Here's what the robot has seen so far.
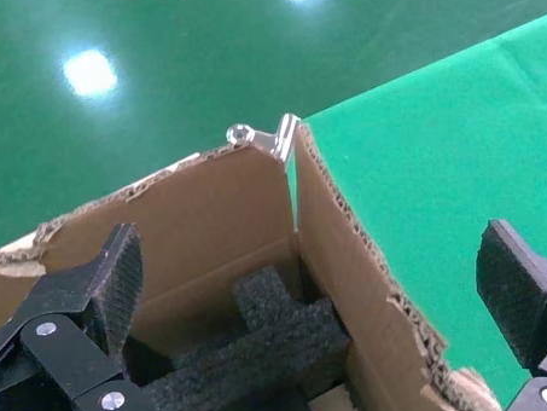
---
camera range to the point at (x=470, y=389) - 23 centimeters.
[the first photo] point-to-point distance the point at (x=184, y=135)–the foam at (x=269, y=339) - 22 centimeters.
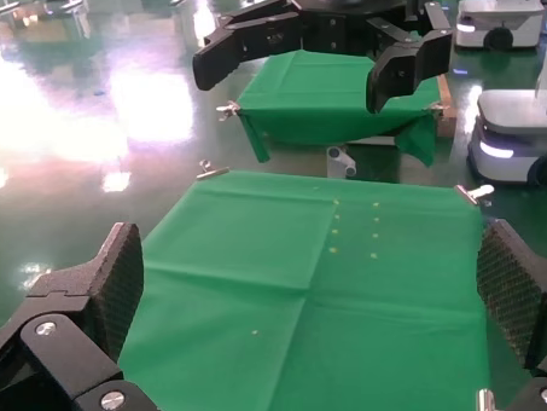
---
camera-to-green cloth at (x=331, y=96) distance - 152 centimeters.
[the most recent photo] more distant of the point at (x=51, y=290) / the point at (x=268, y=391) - The point at (x=268, y=391).
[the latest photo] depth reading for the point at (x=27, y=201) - 223 centimeters.
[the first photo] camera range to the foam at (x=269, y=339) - 40 centimeters.
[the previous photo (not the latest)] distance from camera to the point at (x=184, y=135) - 51 centimeters.
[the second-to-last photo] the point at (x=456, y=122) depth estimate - 50 centimeters.
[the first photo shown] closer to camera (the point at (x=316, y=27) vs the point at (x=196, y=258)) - The point at (x=196, y=258).
